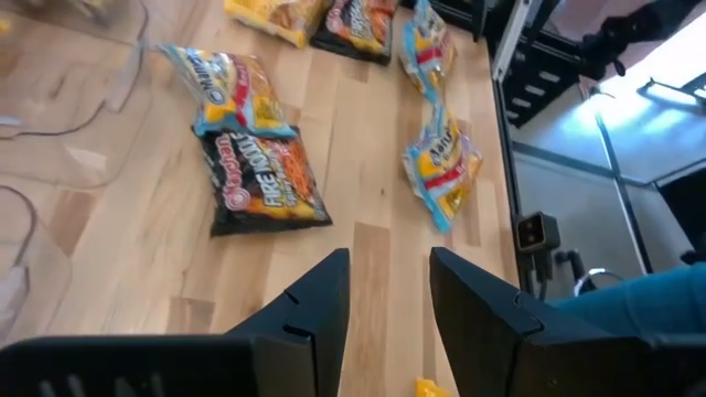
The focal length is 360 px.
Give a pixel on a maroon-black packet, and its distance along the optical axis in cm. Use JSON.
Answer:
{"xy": [265, 195], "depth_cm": 35.3}

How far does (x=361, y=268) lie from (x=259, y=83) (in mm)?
245

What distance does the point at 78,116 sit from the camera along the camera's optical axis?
37.5cm

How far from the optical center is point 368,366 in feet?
1.190

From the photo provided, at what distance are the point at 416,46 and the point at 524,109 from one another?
1.534 ft

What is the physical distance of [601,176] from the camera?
2242 millimetres

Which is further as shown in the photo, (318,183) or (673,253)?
(673,253)

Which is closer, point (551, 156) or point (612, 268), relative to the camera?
point (612, 268)

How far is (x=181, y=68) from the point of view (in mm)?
388

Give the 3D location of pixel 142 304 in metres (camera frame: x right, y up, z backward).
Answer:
(-0.193, -0.094, -0.321)

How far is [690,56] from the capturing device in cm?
289.6

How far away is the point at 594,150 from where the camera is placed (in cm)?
234.6

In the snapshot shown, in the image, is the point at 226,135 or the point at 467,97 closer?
the point at 226,135

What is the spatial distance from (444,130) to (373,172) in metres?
0.106

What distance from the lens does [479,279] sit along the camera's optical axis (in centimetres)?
8.1

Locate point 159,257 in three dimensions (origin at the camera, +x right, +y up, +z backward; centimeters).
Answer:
(-19.0, -5.4, -34.3)

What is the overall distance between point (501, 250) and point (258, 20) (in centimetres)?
46.1

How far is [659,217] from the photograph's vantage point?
2.247 metres
